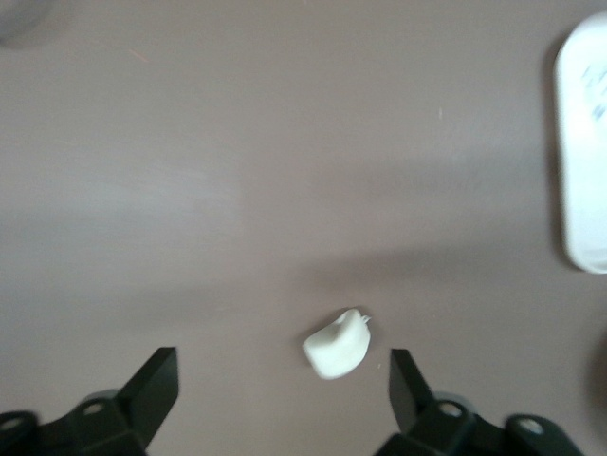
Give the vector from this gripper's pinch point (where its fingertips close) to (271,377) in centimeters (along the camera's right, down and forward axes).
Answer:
(-2.2, 7.3, 17.8)

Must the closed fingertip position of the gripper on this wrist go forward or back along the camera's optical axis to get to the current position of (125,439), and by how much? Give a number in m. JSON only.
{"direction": "back", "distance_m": 0.079}

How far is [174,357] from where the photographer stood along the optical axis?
0.150 meters

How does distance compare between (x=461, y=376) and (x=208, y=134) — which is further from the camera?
(x=461, y=376)

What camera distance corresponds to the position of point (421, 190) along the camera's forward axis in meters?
0.323

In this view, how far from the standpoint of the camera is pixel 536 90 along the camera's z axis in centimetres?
31.3

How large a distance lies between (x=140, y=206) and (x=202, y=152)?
73mm

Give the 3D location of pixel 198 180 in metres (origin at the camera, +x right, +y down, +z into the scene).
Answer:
(-0.094, -0.045, 0.322)

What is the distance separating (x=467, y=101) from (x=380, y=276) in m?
0.170

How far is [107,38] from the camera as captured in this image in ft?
1.011

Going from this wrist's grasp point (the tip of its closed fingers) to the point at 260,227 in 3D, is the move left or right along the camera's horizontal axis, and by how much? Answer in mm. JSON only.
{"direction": "left", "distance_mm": 31}

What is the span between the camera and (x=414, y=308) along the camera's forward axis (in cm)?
33.5

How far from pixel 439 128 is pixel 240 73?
0.582 ft

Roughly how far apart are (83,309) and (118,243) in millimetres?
70

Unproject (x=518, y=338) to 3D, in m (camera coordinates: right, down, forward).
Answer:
(0.197, 0.099, 0.339)

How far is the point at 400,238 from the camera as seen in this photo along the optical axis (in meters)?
0.328

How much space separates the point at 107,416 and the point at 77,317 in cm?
28.3

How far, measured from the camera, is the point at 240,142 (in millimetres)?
318

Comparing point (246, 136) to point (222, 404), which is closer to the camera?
point (246, 136)

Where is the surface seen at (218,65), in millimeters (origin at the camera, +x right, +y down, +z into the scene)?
(-75, -142, 311)

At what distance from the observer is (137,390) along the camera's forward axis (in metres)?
0.116

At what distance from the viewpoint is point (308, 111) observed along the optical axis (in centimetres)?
31.5

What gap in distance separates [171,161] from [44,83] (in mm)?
126

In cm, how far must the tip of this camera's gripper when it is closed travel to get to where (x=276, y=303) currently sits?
17.1

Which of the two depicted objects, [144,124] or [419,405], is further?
[144,124]
